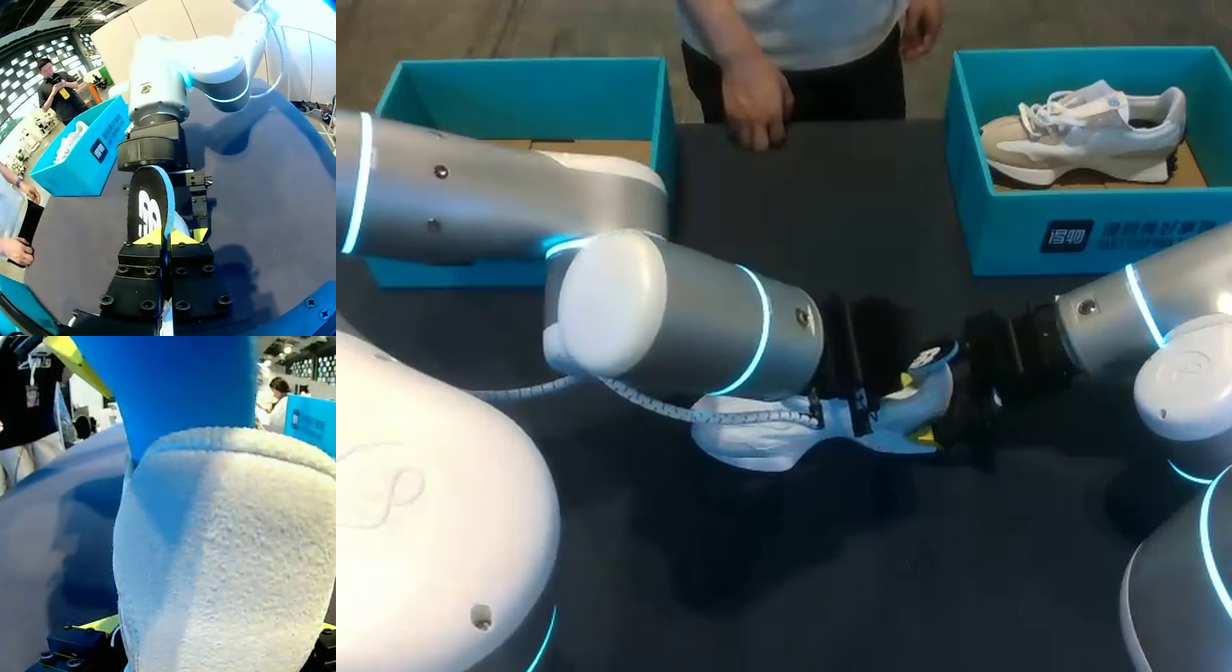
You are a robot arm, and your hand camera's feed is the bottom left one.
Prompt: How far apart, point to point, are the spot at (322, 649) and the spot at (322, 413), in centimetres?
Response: Around 45.8 centimetres.

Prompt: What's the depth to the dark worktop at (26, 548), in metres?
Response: Around 0.215 metres.

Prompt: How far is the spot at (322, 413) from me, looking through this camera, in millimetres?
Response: Around 349 millimetres.

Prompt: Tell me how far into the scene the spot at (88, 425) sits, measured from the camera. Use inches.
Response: Around 121.3 inches.

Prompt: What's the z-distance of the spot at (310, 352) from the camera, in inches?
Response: Around 175.6 inches.

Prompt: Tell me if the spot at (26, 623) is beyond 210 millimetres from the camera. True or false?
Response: False.

